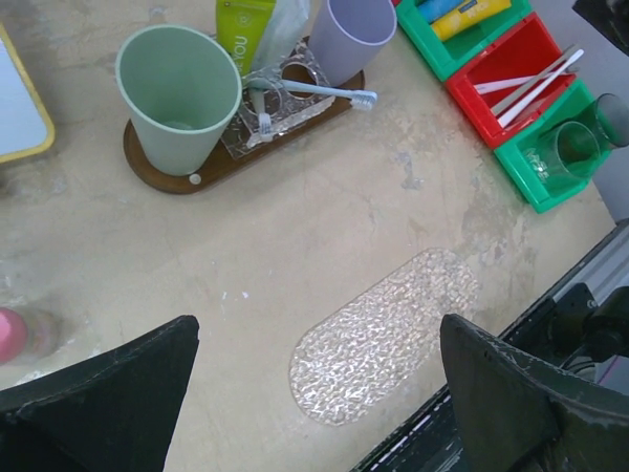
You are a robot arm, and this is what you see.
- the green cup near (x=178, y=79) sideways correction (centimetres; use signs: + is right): -13.2
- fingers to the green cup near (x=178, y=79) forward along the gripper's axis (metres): 0.271
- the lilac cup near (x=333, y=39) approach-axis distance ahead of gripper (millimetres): 355
